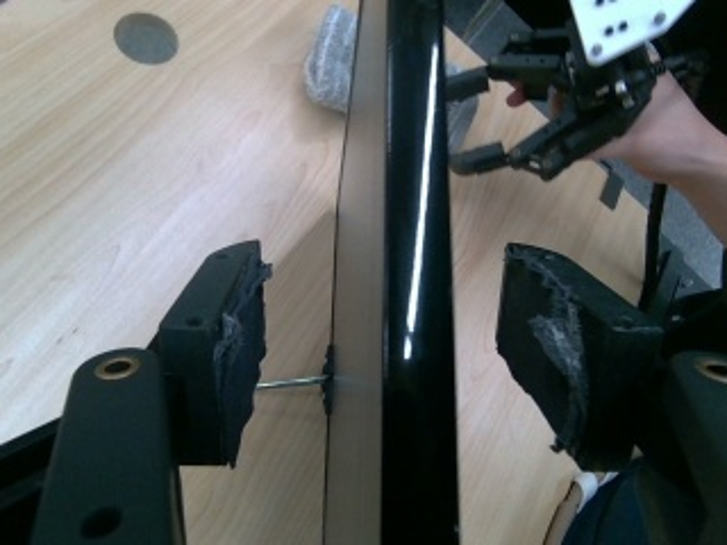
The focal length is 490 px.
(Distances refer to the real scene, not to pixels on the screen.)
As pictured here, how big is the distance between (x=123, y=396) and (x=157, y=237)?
1.021 ft

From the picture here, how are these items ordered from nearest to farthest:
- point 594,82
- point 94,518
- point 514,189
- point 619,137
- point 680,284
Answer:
point 94,518
point 594,82
point 619,137
point 514,189
point 680,284

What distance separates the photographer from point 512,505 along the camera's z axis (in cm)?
40.7

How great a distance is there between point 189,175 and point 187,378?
0.329 m

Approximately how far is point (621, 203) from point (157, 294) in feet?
1.614

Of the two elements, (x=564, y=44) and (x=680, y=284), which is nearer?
(x=564, y=44)

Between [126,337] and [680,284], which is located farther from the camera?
[680,284]

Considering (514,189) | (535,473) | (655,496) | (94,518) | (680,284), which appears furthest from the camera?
(680,284)

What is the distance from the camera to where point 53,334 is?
305 mm

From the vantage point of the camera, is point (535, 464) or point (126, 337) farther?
point (535, 464)

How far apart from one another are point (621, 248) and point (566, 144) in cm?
25.4

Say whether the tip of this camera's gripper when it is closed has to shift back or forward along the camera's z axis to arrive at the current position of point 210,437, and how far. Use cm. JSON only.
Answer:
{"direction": "back", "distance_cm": 3.7}

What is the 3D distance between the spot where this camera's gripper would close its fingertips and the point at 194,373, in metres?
0.050

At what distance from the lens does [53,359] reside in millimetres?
301

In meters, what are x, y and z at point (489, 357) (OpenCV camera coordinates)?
(0.109, 0.074, 0.438)

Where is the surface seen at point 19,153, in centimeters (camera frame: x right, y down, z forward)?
(-24.0, -8.3, 32.5)

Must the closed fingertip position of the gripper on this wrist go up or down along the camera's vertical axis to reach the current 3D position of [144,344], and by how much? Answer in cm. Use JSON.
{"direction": "down", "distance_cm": 4.2}

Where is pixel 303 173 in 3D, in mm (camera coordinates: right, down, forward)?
(-51, -83, 411)

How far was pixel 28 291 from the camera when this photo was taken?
12.04 inches

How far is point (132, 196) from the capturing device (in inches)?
13.74

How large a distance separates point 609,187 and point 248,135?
400 millimetres

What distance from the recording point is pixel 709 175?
0.371 meters

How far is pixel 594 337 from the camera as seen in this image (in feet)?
0.255

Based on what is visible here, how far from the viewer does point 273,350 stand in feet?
1.185

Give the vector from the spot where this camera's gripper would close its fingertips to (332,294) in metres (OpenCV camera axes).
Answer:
(-0.028, 0.011, 0.280)

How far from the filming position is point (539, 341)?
0.091 m

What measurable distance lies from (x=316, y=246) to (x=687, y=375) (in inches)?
13.42
